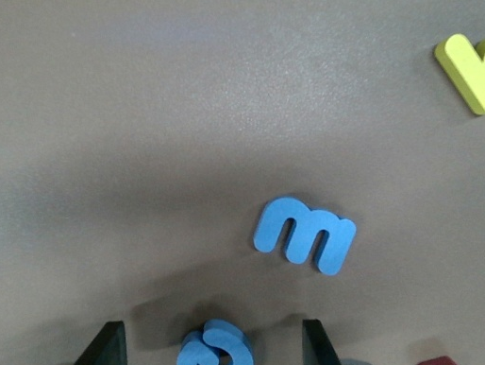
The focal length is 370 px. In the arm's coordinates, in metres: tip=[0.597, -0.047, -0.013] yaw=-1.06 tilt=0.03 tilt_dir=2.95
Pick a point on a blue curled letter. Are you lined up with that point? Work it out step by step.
Blue curled letter: at (214, 360)
Where the gripper would land: (213, 331)
Error right in the picture ~ 0.001 m
Error up in the picture ~ -0.006 m
Picture right, in the arm's axes = (cos(yaw), sin(yaw)) = (cos(-1.06), sin(-1.06)) = (0.489, -0.872)
Picture up, in the arm's axes = (-sin(yaw), cos(yaw)) = (0.872, 0.489)
Move = error right * picture right + error up * picture up = 0.001 * (0.489, -0.872) + (-0.006) * (0.872, 0.489) = (-0.005, -0.004) m
Target = tip + move = (0.597, -0.047) + (-0.005, -0.004) = (0.592, -0.051) m
Distance to move = sqrt((-0.005)**2 + (-0.004)**2) = 0.006 m
Lined up (within 0.02 m)? 0.006 < 0.02, so yes
